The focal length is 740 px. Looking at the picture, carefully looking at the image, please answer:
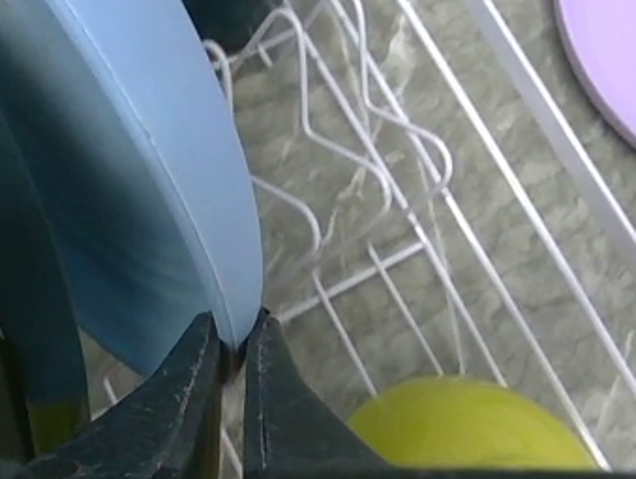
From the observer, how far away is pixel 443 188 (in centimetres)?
34.6

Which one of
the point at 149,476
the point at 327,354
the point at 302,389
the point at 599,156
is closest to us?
the point at 149,476

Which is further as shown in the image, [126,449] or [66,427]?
[66,427]

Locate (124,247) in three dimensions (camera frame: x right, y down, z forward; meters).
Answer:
(-0.043, 0.002, 0.160)

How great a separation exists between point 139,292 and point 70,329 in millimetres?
30

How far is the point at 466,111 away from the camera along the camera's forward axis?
0.36m

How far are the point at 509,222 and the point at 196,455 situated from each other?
0.901 ft

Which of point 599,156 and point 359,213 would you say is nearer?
point 359,213

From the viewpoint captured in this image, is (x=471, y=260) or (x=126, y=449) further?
(x=471, y=260)

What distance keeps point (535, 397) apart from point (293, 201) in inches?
5.37

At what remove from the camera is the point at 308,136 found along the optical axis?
0.34 m

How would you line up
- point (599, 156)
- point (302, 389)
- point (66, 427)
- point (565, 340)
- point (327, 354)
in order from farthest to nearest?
point (599, 156), point (565, 340), point (327, 354), point (66, 427), point (302, 389)

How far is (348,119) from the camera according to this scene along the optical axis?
345 mm

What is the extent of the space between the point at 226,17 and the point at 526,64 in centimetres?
16.7

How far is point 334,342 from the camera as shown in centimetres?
31.8

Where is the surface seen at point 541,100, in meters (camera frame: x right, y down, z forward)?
(0.108, -0.067, 0.368)

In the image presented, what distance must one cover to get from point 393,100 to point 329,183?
0.173 ft

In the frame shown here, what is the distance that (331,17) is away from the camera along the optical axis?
357 millimetres

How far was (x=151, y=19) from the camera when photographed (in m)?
0.10

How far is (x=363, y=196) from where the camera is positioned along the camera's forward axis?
1.105 ft

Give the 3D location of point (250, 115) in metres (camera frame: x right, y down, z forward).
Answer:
(-0.031, -0.056, 0.335)

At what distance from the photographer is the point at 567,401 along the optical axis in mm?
333

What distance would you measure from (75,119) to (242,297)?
0.172 feet
